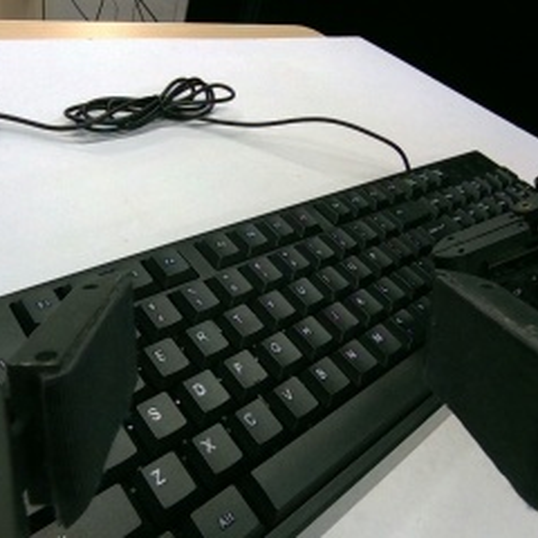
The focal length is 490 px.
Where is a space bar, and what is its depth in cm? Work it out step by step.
Pixel: (299, 469)
Opposite edges: (328, 418), (356, 456)
Span in pixels = √((356 − 328)² + (456 − 418)²) = 47 px
Actual span ≈ 1.6 cm
Distance = focal length × actual span / span in pixels = 490 × 1.6 / 47 = 16.7 cm
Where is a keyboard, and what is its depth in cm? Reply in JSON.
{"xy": [281, 397], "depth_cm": 18.0}
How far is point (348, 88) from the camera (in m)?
0.50
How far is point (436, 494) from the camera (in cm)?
19.0
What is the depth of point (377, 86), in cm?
52.9
